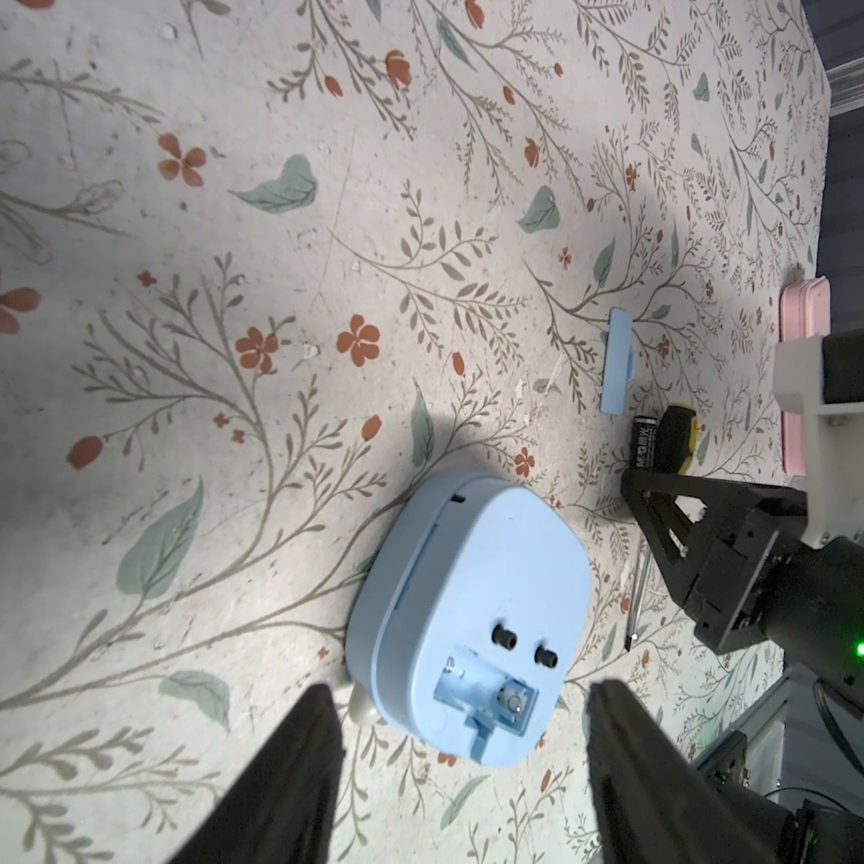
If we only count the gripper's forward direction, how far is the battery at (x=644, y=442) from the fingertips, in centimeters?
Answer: 19.9 centimeters
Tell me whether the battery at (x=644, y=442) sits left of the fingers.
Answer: no
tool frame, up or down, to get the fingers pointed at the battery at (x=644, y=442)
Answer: down
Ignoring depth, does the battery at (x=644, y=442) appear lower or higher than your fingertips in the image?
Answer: higher
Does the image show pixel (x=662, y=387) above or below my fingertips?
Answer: above
